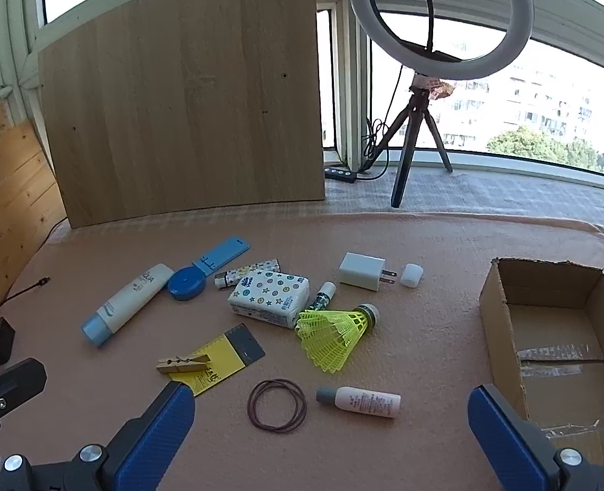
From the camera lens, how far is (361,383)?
0.274 metres

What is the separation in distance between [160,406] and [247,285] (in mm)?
270

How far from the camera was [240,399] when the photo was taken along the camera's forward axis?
0.899ft

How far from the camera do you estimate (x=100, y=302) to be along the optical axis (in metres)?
0.400

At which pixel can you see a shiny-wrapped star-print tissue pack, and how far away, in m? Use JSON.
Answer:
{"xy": [270, 297], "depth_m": 0.334}

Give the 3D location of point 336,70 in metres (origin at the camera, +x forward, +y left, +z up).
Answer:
(0.520, -0.055, 0.314)

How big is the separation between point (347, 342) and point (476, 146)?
575 mm

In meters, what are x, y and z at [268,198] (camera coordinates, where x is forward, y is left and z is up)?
(0.542, 0.056, 0.079)

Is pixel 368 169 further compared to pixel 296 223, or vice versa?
pixel 368 169

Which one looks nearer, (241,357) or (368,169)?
(241,357)

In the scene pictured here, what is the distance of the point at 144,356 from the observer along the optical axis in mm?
321

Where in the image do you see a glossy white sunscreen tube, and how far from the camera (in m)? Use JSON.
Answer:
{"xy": [127, 305], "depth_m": 0.353}

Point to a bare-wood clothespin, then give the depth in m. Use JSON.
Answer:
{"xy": [183, 363], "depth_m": 0.297}

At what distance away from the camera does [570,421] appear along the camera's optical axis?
19.3cm

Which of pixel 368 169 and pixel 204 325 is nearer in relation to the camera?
pixel 204 325

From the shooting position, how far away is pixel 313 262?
0.413 metres

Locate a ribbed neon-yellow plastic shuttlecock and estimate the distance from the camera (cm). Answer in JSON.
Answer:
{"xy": [333, 334], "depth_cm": 27.2}

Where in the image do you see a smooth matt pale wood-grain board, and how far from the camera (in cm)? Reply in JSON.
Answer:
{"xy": [185, 98], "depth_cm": 46.6}

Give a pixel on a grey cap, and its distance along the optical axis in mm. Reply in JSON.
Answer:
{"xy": [327, 396], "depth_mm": 256}

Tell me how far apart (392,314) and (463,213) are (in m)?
0.240

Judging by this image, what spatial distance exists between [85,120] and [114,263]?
29.2 centimetres

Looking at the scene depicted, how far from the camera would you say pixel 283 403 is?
0.875 feet

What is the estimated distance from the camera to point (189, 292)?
0.380 metres
